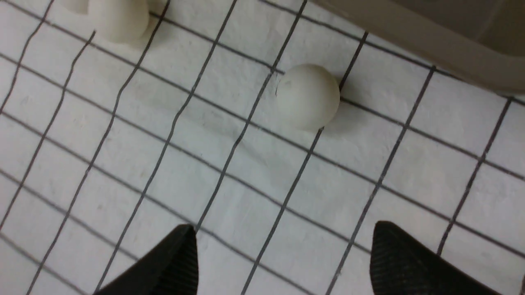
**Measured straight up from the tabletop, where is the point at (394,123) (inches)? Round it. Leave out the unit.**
0

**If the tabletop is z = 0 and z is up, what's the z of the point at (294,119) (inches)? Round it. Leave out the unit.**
1

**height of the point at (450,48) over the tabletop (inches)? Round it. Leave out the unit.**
3

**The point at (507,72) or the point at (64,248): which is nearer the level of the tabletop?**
point at (64,248)

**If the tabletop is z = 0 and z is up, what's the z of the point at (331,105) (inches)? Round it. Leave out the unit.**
1

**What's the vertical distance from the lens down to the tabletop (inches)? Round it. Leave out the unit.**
10

